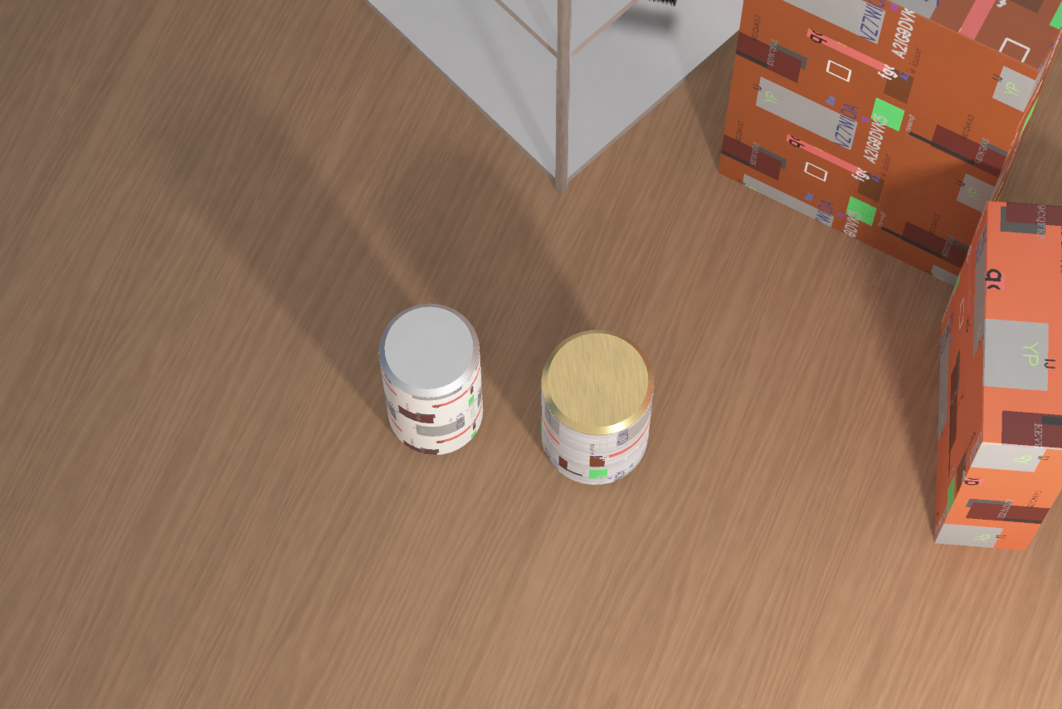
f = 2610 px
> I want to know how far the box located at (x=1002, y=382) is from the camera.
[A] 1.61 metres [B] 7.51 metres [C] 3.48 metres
A
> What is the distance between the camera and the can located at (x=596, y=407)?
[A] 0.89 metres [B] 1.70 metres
B
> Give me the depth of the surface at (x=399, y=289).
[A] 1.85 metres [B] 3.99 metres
A
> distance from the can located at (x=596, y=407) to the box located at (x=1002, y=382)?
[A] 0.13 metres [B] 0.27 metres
B
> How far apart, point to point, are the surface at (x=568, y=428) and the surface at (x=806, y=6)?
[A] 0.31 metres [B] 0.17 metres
A
